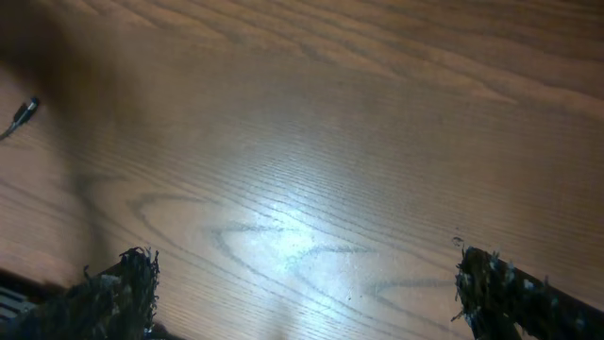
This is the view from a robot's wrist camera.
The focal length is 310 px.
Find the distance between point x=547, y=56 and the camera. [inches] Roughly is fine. 10 inches
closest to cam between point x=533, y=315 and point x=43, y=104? point x=533, y=315
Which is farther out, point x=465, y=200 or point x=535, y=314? point x=465, y=200
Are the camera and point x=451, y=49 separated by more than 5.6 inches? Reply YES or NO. YES
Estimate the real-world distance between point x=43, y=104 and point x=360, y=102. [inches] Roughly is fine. 15 inches
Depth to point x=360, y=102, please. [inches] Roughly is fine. 12 inches
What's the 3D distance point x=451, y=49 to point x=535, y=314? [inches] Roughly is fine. 11 inches
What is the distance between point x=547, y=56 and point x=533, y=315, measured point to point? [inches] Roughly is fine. 12 inches
